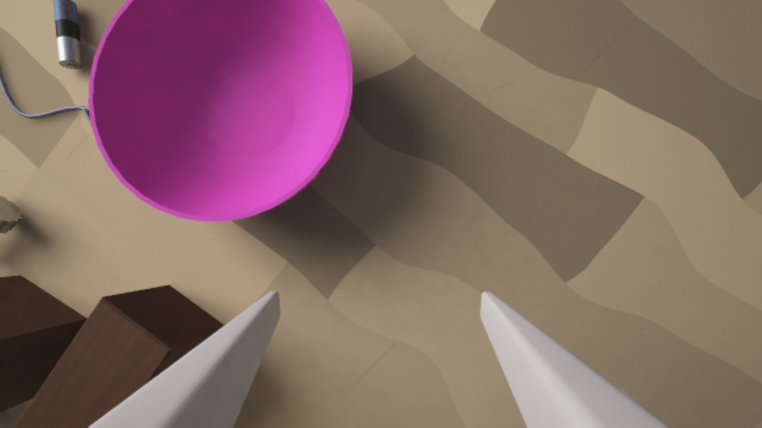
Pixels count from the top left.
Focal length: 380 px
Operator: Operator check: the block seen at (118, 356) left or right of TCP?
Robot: left
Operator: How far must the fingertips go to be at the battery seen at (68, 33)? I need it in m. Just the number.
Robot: 0.322
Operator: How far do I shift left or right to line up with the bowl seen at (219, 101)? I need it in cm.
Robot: left: 11.9
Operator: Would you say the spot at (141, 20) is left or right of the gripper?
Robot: left
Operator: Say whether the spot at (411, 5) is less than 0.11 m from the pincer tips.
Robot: nope
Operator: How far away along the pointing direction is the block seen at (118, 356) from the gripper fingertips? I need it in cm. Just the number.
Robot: 5.5
